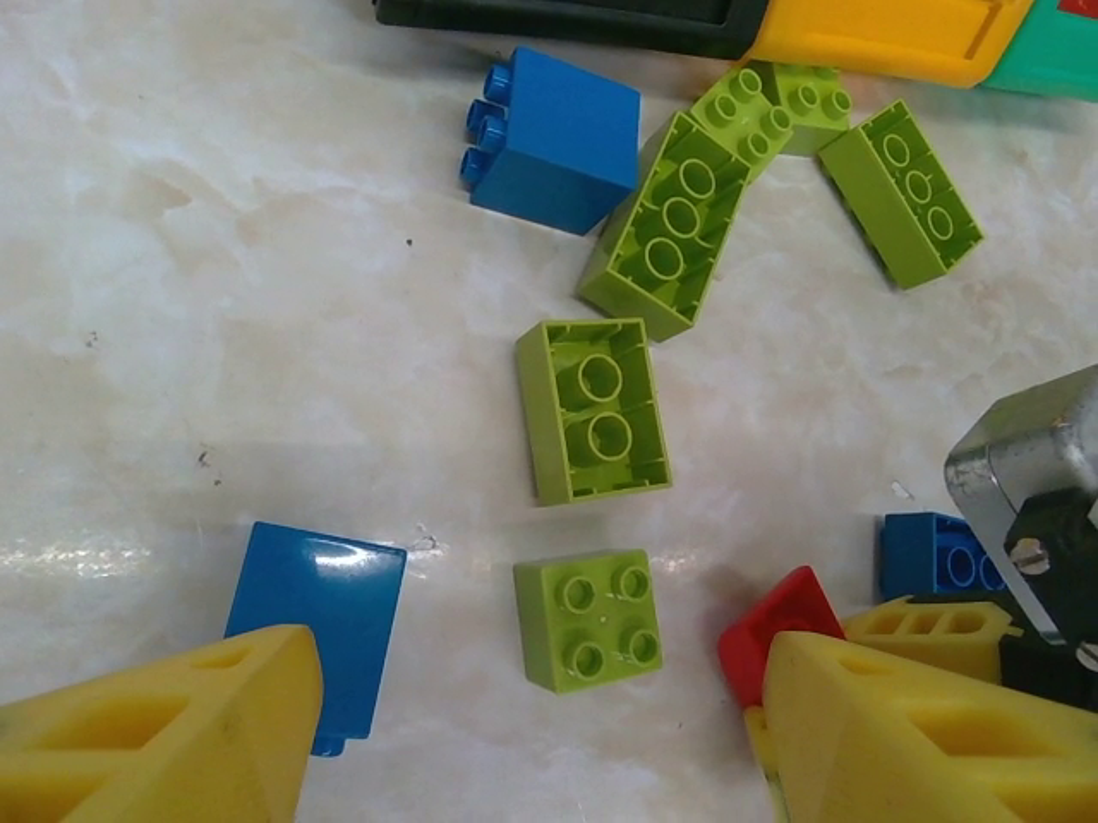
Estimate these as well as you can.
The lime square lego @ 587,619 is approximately 1.4 inches in width.
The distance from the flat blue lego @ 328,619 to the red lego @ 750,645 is 4.6 inches.
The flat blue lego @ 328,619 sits 5.4 inches from the camera.
